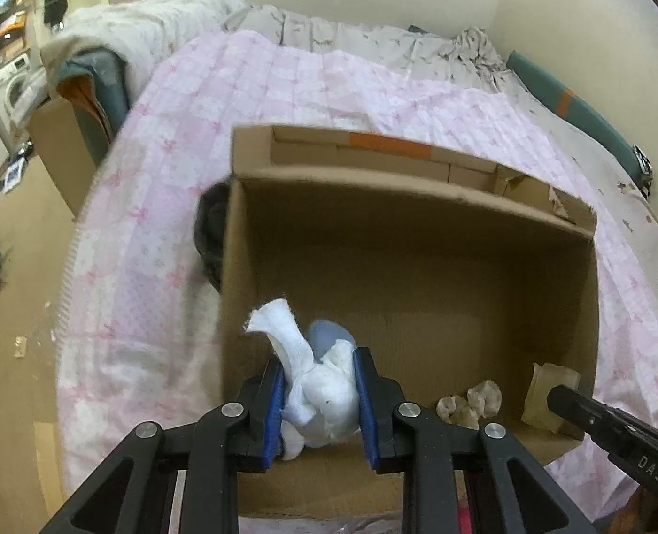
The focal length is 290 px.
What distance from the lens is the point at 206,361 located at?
0.717ft

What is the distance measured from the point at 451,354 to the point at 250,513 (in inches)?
8.06

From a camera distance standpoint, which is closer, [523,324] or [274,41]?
[523,324]

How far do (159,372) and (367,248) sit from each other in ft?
0.694

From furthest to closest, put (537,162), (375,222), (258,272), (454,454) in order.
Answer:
(537,162) > (258,272) > (375,222) > (454,454)

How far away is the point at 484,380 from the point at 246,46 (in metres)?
0.772

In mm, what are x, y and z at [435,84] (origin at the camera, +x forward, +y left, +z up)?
(670, -306, 524)

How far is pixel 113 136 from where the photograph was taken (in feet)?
1.024

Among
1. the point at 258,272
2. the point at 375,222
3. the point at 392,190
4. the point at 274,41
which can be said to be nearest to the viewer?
the point at 392,190

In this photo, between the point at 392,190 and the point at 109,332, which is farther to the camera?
the point at 109,332

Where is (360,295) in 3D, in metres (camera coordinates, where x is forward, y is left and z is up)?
(0.236, -0.026, -0.023)

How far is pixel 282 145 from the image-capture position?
0.956 feet

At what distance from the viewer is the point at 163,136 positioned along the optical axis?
0.323 m

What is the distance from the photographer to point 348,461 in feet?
0.586

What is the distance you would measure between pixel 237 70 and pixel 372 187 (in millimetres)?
517

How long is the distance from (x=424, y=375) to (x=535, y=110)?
1168 millimetres

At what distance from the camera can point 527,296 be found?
0.251 metres

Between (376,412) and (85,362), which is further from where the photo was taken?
(85,362)

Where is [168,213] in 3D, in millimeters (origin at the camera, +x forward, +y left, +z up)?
(291, 182, 63)

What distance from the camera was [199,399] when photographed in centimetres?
20.2

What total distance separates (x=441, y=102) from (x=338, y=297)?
23.98 inches

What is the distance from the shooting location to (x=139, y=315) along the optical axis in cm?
22.1

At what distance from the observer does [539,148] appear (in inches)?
22.16
